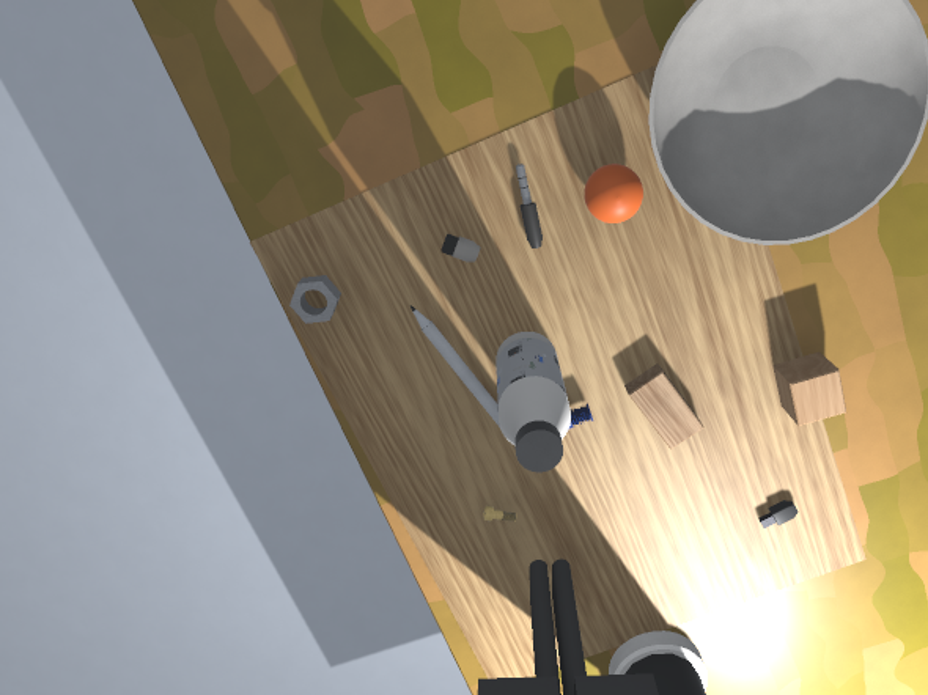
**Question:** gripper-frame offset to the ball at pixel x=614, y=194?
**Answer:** 71 mm right, then 33 mm up, then 385 mm forward

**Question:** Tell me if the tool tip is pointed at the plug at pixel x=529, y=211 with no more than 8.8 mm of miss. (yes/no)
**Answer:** No

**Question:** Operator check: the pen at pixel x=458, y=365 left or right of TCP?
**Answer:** Left

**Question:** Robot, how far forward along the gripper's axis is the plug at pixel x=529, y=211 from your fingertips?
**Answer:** About 415 mm

